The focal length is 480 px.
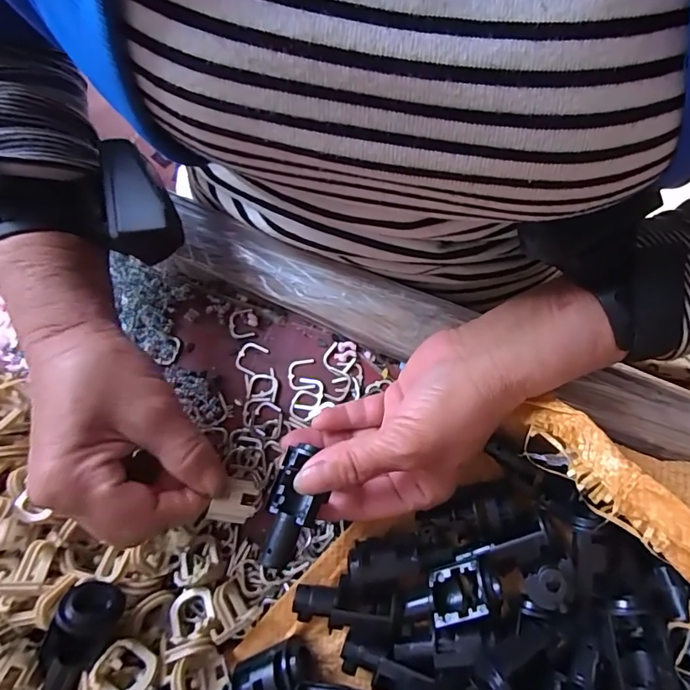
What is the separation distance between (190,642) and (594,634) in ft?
0.645

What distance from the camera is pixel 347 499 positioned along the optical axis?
245 millimetres

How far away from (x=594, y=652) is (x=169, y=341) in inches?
11.43

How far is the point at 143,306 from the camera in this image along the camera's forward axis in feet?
1.098

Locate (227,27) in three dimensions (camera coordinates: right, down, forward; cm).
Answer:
(-3.3, -9.4, 14.0)

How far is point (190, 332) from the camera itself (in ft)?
1.094

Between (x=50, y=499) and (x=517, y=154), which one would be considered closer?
(x=517, y=154)

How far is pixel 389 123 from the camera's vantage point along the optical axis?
0.149 meters

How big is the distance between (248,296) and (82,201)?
0.103 metres

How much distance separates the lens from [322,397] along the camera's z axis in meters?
0.304

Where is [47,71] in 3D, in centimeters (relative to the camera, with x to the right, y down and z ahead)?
(-15.5, -14.8, 27.4)

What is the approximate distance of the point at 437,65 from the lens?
0.130 meters

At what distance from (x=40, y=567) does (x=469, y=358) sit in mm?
241

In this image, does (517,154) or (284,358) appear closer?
(517,154)

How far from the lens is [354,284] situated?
302 millimetres

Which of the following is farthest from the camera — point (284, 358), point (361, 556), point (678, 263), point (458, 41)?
point (284, 358)

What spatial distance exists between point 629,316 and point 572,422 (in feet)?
0.184

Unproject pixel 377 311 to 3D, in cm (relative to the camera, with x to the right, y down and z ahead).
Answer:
(2.3, -2.2, 29.5)

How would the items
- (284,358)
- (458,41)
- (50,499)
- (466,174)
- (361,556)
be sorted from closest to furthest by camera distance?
1. (458,41)
2. (466,174)
3. (50,499)
4. (361,556)
5. (284,358)

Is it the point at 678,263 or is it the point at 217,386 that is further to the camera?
the point at 217,386

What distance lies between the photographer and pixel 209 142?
0.594 ft

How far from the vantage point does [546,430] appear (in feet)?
0.716

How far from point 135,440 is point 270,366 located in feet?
0.314
